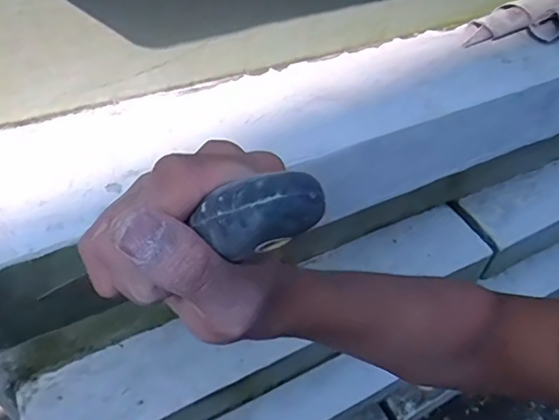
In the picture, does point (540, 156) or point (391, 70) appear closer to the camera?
point (391, 70)

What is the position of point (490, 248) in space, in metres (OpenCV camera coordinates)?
(0.259, 0.046, 0.637)

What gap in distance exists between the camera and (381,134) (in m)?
0.345

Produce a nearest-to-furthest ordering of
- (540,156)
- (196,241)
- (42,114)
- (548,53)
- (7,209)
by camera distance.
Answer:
(196,241)
(7,209)
(42,114)
(548,53)
(540,156)

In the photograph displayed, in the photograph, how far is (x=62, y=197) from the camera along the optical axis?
293 millimetres

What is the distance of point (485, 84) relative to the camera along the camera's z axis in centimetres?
39.8

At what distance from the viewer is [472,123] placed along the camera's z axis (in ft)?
1.300

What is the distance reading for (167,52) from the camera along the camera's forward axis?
1.098ft

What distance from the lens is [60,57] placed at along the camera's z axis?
30.3cm

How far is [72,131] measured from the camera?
327mm

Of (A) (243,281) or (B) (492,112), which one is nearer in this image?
(A) (243,281)

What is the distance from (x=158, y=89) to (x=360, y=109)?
5.40 inches

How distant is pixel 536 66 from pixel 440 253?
0.279 m

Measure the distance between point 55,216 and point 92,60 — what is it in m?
0.096

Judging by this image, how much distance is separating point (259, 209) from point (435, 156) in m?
0.273

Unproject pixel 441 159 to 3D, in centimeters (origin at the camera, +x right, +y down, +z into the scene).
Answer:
(12.7, -4.0, 40.6)

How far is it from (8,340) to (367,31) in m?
0.320

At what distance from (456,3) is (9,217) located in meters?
0.355

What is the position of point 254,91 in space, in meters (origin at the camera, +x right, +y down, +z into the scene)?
(-0.017, -0.082, 0.363)

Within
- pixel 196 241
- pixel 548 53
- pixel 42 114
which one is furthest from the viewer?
pixel 548 53

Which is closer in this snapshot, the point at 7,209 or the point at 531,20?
the point at 7,209

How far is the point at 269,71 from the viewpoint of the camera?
0.378 m

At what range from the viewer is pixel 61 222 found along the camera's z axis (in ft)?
0.926
